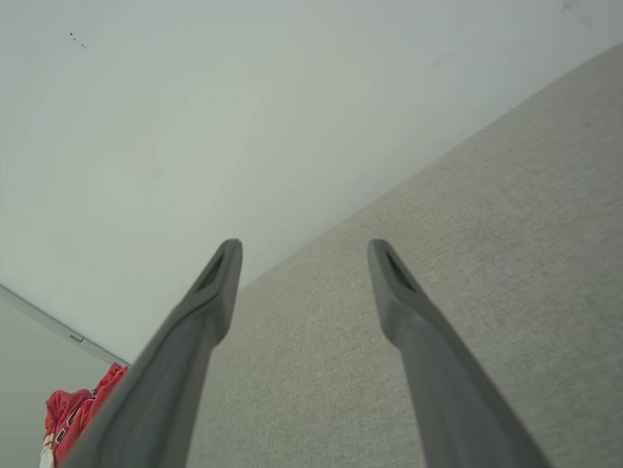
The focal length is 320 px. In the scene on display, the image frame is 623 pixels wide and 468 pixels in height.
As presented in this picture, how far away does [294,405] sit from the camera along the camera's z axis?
0.914 feet

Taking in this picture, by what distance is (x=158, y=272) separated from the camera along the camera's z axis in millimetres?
809

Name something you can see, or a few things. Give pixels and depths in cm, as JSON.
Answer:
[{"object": "small grey fitting", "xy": [76, 338], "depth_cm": 95.9}]

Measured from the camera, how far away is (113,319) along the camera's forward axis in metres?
0.92

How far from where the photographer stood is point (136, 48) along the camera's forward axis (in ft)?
1.77

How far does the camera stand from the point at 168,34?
20.81 inches

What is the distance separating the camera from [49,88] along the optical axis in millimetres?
580

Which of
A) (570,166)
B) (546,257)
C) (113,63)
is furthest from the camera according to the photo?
(113,63)

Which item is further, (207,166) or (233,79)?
(207,166)

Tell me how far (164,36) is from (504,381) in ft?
2.18

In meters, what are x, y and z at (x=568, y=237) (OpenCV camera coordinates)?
(0.183, 0.002, 0.225)

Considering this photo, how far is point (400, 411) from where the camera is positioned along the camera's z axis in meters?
0.22

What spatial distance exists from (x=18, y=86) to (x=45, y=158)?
0.497 ft

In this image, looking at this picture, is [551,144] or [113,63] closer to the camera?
[551,144]

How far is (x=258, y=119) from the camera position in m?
0.59

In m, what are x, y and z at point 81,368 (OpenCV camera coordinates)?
(-0.706, 0.412, 0.926)

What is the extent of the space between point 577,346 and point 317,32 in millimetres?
544

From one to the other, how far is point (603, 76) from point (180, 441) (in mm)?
483
